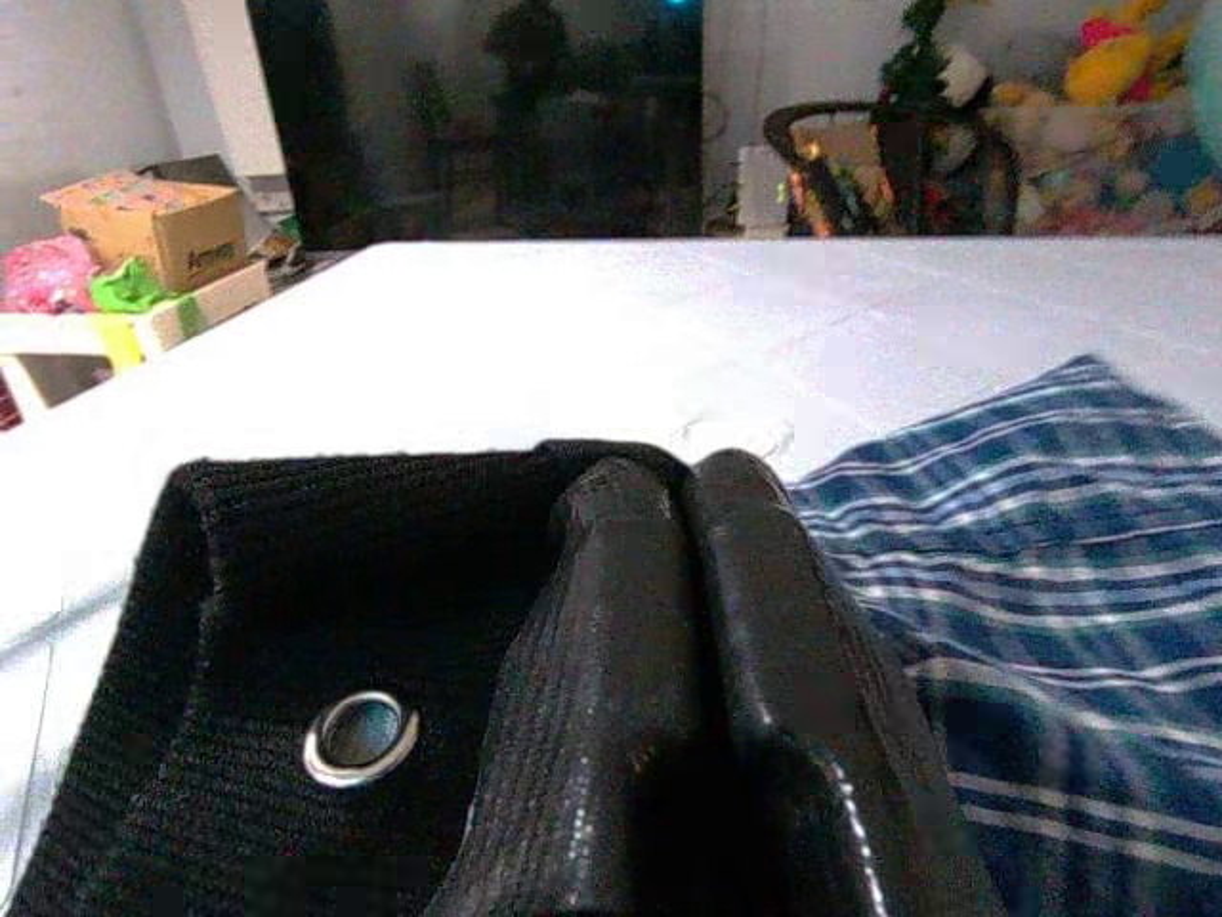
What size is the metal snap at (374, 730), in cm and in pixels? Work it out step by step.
Actual size ≈ 1.3 cm
Endpoints: (307, 765), (414, 711)
Apparent size = √((414 - 307)² + (765 - 711)²) = 120 px
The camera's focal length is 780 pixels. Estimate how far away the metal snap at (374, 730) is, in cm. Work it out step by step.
Distance from the camera = focal length × actual size / apparent size = 780 × 1.3 / 120 = 8.4 cm
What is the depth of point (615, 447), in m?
0.108
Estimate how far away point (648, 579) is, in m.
0.070
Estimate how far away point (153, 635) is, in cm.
9.5
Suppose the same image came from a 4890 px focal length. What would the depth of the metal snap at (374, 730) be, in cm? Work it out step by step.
Distance from the camera = focal length × actual size / apparent size = 4890 × 1.3 / 120 = 53.0 cm
